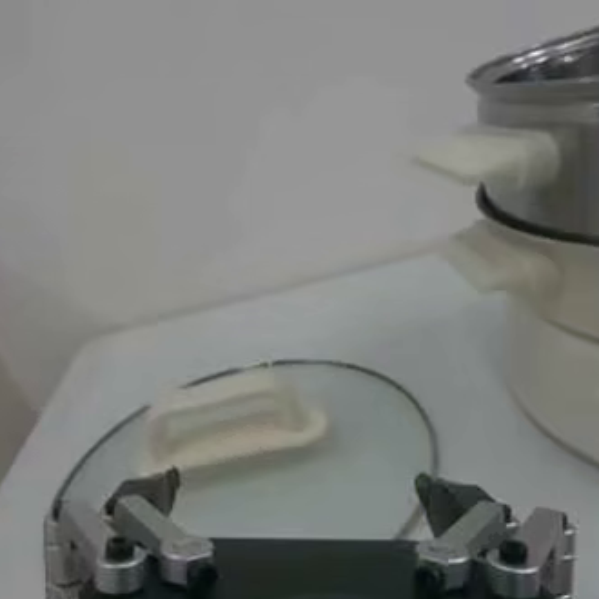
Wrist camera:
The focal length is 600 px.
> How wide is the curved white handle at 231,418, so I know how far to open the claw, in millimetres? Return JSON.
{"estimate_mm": 54}
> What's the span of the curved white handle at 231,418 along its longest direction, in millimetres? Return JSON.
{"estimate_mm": 107}
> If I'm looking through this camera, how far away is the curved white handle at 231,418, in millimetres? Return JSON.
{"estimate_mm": 409}
